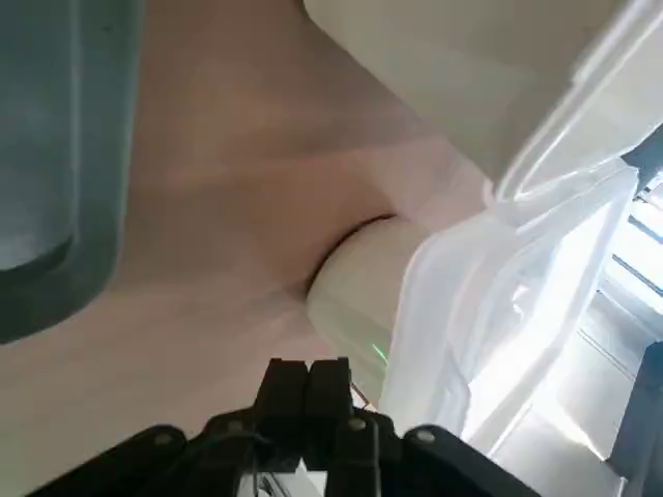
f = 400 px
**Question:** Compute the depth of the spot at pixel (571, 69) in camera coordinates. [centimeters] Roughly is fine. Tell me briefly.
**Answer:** The spot at pixel (571, 69) sits about 8 cm away.

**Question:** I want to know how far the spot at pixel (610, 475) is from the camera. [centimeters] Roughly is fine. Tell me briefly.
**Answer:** Estimated at 404 cm.

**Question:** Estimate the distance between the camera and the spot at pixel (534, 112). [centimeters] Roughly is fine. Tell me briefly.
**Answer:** 9 cm from the camera.

